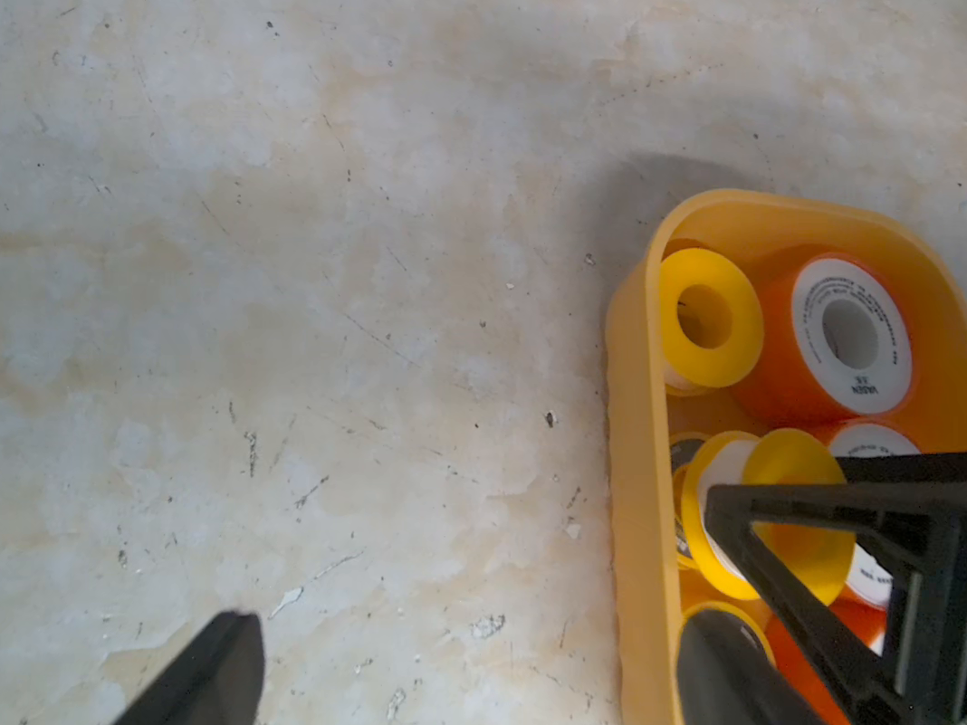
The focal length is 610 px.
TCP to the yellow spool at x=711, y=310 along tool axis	18cm
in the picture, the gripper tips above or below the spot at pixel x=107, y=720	above
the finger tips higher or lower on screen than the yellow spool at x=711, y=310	lower
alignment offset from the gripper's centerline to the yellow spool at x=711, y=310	right: 10cm; down: 4cm
